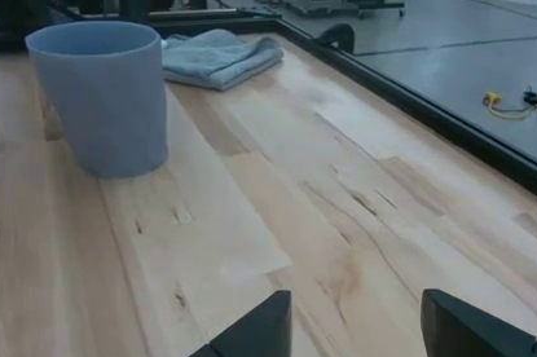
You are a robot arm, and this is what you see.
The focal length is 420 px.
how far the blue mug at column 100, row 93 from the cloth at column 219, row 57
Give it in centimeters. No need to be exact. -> About 28 cm
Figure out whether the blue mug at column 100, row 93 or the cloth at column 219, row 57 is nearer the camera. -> The blue mug
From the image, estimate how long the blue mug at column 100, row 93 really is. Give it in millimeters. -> About 123 mm
